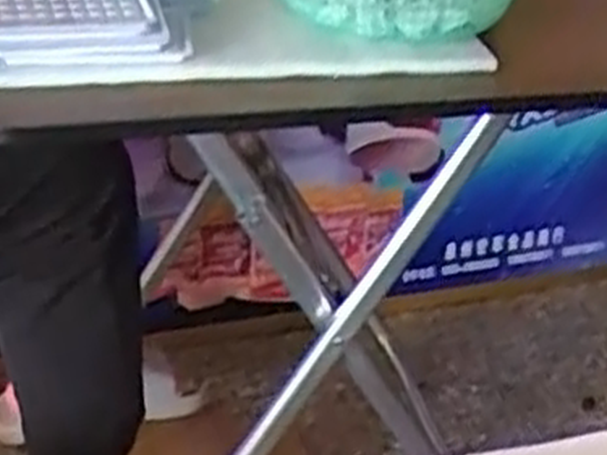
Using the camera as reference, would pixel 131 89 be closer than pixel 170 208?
Yes

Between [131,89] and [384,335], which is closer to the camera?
[131,89]

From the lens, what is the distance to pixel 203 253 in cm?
148.9

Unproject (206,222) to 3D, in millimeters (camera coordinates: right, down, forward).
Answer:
(-129, -7, 1425)

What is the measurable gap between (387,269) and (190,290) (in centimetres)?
66.8

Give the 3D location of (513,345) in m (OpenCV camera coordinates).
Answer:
(0.322, 0.181, 1.631)

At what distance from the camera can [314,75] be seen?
30.92 inches

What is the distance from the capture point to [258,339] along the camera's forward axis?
154.6 cm

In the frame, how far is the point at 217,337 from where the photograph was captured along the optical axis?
153.4 cm

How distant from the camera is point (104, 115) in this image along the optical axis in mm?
713

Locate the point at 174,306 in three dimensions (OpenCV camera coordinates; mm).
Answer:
(-182, 111, 1519)

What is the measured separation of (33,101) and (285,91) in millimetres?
172

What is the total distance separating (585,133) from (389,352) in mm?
456

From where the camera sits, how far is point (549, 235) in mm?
1694

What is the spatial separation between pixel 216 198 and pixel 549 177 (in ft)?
1.824

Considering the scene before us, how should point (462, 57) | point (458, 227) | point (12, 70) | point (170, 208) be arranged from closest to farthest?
point (12, 70), point (462, 57), point (170, 208), point (458, 227)

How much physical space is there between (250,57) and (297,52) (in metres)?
0.041

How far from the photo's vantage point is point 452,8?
791 millimetres

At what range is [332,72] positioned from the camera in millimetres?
788

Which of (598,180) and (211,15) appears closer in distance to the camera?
(211,15)

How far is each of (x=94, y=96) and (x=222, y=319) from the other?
2.791ft

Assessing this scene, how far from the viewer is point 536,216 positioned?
1.656m

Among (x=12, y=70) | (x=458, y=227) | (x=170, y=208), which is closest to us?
(x=12, y=70)
